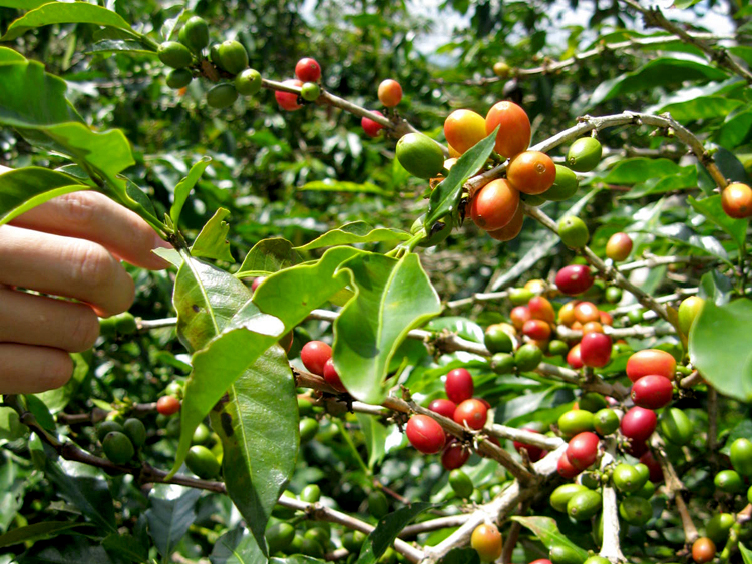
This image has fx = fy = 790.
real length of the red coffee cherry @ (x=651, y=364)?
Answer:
Roughly 17 millimeters at its longest.
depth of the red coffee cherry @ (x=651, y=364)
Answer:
Approximately 272 millimeters.
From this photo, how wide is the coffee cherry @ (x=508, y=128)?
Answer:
It's about 13 millimeters across.
